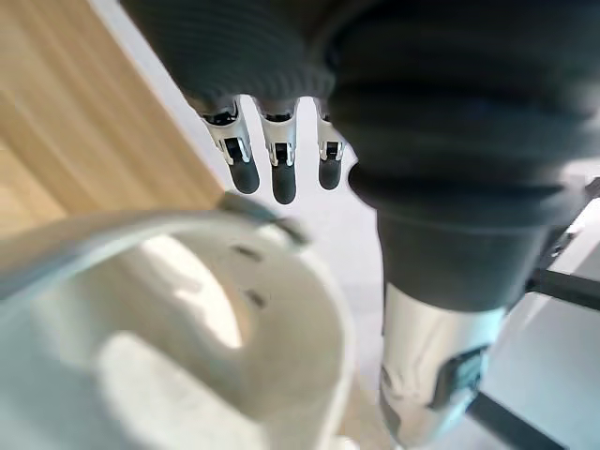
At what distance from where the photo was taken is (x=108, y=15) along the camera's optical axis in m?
0.120

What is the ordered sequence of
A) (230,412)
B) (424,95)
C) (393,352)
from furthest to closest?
(230,412)
(393,352)
(424,95)

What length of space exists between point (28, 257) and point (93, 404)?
0.068m

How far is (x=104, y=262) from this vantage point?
0.128 m

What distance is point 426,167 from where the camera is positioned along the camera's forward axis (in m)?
0.048

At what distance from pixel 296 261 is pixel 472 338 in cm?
8.5

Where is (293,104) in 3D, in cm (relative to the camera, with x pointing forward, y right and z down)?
(8.4, -0.4, -3.8)

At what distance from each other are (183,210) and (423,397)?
0.392ft

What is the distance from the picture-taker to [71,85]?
116 millimetres

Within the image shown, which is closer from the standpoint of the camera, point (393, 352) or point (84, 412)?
point (393, 352)

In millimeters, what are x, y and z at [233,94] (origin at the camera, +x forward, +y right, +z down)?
(77, -20, -38)

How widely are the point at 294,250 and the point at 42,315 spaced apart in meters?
0.106

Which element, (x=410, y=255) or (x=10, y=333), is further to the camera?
(x=10, y=333)

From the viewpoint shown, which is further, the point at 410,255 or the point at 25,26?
the point at 25,26

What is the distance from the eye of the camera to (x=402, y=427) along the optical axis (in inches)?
2.90

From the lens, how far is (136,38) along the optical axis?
12.7 cm

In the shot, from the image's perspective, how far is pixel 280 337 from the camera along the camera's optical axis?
169 mm

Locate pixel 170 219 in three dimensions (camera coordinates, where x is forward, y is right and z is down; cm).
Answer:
(12.6, -6.2, -0.5)

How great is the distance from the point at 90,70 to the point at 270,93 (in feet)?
0.328

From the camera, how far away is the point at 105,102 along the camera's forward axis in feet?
0.399

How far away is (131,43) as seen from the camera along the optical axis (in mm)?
125

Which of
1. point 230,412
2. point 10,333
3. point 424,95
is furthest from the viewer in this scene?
point 230,412

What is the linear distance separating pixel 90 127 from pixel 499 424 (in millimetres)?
349
